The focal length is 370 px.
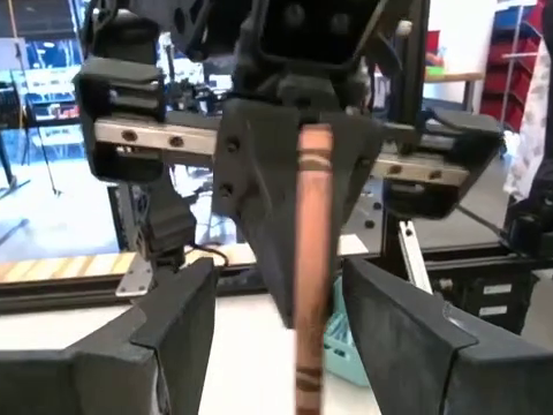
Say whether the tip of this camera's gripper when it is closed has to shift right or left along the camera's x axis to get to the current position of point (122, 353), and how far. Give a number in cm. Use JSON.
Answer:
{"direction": "left", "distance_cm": 2.4}

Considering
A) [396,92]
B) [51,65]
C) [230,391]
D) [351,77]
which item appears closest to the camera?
[351,77]

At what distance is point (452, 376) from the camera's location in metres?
0.061

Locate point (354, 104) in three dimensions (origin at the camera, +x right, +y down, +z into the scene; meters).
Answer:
(0.040, -0.053, 0.198)

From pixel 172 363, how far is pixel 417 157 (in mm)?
181

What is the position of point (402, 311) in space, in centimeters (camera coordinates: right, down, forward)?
(2.4, 2.0, 7.5)

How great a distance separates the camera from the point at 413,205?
22.7 centimetres

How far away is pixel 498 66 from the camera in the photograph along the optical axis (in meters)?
4.091

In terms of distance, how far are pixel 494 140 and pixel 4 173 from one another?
431.1 cm

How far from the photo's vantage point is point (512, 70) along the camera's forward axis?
400.5 centimetres

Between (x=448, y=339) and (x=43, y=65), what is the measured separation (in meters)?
4.345

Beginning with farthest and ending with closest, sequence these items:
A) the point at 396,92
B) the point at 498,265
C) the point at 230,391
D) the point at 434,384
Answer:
the point at 498,265 → the point at 396,92 → the point at 230,391 → the point at 434,384

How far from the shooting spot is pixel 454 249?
2.201ft

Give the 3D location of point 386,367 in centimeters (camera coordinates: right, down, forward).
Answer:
(2.4, 3.5, 8.2)

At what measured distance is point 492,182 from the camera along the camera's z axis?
335.8cm

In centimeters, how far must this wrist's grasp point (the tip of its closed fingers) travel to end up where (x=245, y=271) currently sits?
53.8

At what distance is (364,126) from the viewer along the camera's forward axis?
0.571ft

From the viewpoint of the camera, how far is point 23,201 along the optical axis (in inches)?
135.64

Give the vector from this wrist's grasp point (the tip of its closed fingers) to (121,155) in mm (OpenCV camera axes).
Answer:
(-80, -47, 75)

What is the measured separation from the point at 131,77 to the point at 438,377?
0.525 feet

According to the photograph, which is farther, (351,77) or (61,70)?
(61,70)

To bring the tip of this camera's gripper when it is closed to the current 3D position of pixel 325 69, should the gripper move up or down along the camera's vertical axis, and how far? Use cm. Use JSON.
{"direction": "up", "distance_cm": 8.7}

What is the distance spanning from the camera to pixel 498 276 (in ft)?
2.041

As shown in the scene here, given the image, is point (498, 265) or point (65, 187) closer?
point (498, 265)

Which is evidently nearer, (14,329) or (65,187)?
(14,329)

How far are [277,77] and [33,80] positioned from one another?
4.223 meters
